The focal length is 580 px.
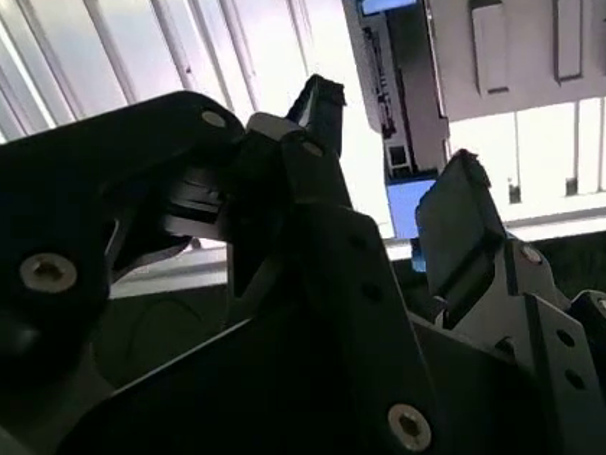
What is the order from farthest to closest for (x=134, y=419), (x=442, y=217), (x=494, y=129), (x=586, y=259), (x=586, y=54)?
(x=586, y=259) → (x=494, y=129) → (x=586, y=54) → (x=442, y=217) → (x=134, y=419)

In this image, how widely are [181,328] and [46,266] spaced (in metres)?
1.673

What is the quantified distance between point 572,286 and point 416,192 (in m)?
1.441

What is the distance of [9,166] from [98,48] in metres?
0.312

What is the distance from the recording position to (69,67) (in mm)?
368

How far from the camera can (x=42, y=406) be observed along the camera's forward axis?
0.213 ft

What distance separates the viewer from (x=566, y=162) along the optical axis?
0.376 meters

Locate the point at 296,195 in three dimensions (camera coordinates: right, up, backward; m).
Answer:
(-0.001, 0.005, -0.097)

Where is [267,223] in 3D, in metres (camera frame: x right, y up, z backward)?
(-0.006, 0.001, -0.106)

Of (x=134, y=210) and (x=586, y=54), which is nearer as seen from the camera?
(x=134, y=210)

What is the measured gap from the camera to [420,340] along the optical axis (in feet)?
0.278

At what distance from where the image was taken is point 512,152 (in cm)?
37.6

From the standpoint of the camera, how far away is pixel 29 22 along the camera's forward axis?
352mm

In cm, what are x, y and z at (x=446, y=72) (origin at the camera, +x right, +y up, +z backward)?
(8.6, 9.3, -33.3)

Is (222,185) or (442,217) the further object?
(442,217)

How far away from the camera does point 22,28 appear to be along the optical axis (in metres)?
0.355

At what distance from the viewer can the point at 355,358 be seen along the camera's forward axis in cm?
7.0

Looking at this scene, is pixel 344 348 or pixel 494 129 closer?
pixel 344 348

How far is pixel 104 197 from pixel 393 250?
362mm

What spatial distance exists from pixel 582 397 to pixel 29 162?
0.271 ft

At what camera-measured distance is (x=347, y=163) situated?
0.392m

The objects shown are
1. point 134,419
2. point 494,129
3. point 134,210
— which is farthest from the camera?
point 494,129
